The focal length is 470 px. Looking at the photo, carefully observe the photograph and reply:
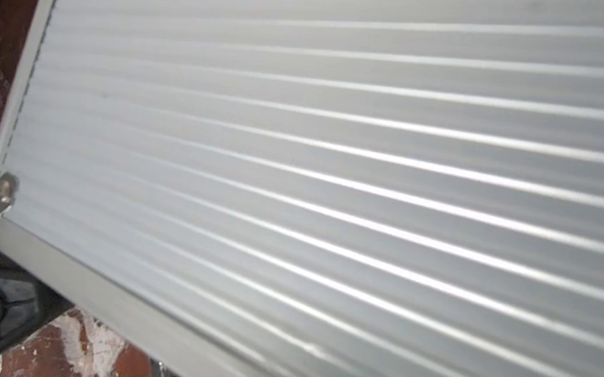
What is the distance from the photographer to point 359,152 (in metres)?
0.092

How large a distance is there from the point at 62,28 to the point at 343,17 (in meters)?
0.108

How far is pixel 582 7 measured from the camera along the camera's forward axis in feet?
0.276

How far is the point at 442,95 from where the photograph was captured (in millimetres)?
89

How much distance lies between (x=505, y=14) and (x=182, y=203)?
7.3cm

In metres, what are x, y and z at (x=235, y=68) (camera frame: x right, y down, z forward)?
(-0.016, -0.026, 0.107)

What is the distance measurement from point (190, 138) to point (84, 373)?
119 mm

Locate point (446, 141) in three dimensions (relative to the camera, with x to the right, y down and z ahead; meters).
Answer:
(0.023, -0.007, 0.087)

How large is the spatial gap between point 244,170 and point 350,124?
0.079ft

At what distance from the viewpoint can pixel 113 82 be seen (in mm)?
131

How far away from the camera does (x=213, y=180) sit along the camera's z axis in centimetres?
10.6

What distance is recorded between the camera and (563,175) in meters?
0.081

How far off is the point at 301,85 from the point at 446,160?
0.103 feet

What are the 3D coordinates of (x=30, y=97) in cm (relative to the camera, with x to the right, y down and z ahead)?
(-10.4, -3.3, 16.2)

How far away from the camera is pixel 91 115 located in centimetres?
13.6

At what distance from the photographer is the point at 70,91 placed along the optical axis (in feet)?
0.475

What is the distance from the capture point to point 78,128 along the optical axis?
14.1 centimetres
